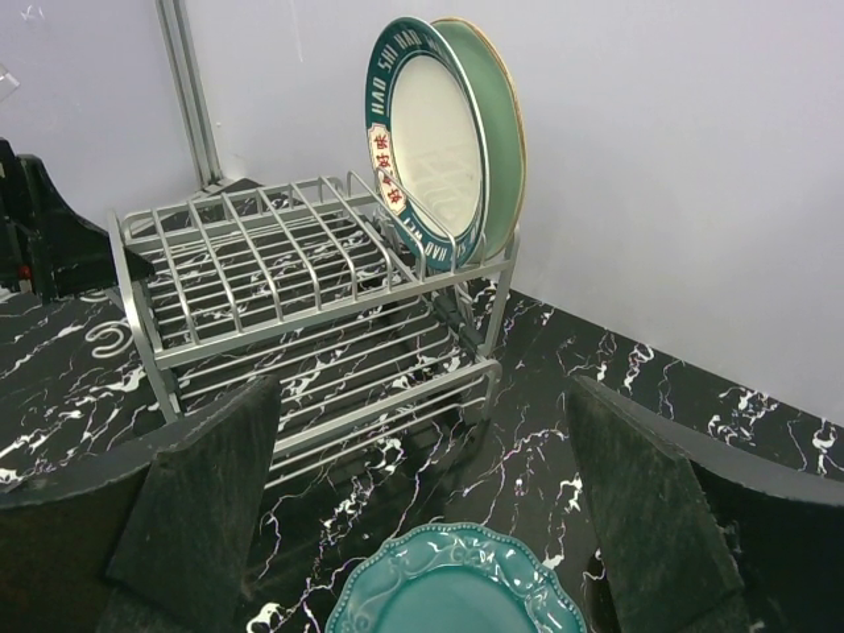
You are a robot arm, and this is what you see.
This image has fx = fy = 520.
Looking at the teal plate at (455, 588) and the mint plate at (493, 119), the one lying farther from the gripper's fingertips is the teal plate.
Along the image's vertical axis, the cream plate at (429, 132) is displaced from the teal plate at (455, 588) in this direction: up.
